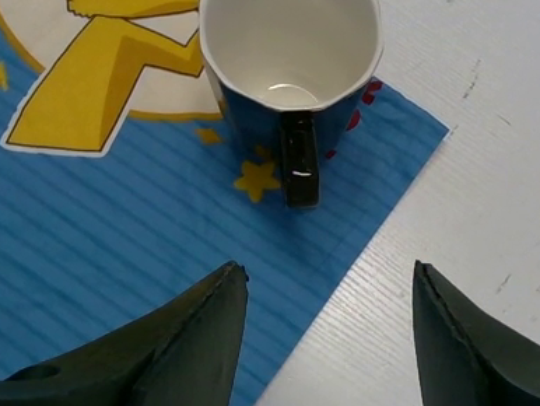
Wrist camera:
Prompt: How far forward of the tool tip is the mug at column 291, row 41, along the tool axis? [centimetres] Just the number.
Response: 16.7

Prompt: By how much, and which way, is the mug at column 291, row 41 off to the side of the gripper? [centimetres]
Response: left 2.6

